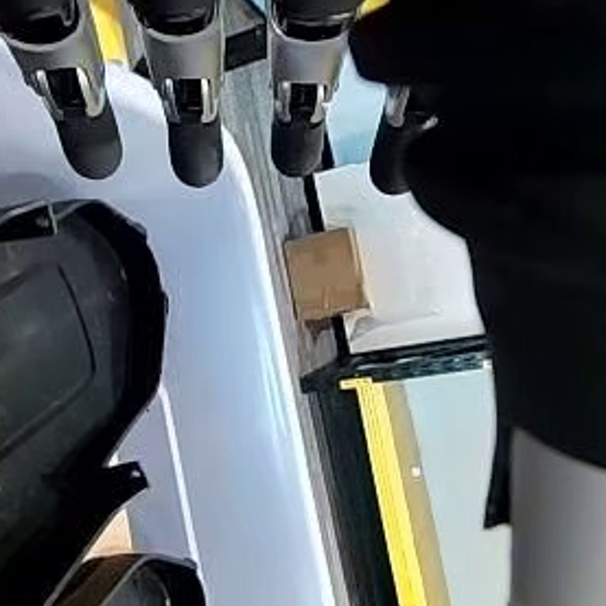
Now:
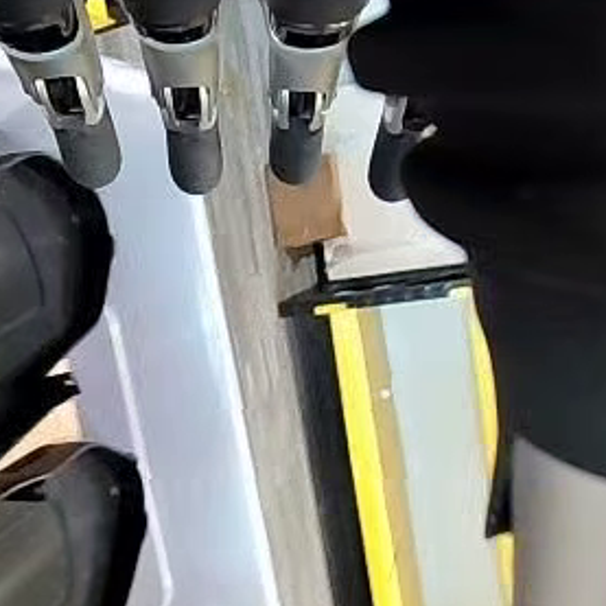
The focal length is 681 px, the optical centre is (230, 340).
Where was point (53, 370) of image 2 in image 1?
[113, 459]
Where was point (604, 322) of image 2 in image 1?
on the gripper
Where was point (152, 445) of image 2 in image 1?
[212, 547]
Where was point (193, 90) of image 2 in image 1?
on the gripper
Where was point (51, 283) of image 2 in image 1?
[104, 358]
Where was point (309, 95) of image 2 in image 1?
on the gripper
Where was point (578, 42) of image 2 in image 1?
on the gripper
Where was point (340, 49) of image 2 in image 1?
on the gripper
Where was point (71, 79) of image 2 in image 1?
on the gripper
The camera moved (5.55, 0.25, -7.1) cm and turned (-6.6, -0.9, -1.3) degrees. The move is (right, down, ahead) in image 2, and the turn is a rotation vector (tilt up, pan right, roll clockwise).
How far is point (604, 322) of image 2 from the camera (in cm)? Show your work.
Same point in image 1: it moves with the camera, so can't triangulate
Estimated depth ≈ 5.7 cm
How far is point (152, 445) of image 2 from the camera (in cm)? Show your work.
Same point in image 1: (212, 547)
Lens distortion: small
Corrected for the turn = (212, 547) rotated by (6.6, 0.9, 1.3) degrees = (219, 463)
Disparity in x = 219 - 152 = 67 px
Pixels from centre = 219 - 230 = -11 px
Depth = (focal length * move right - pixels from centre * move ahead) / disparity = (681 * 5.55 - (-11) * (-7.1)) / 67 = (3779.55 - 78.1) / 67 = 3701.45 / 67 = 55.2 cm
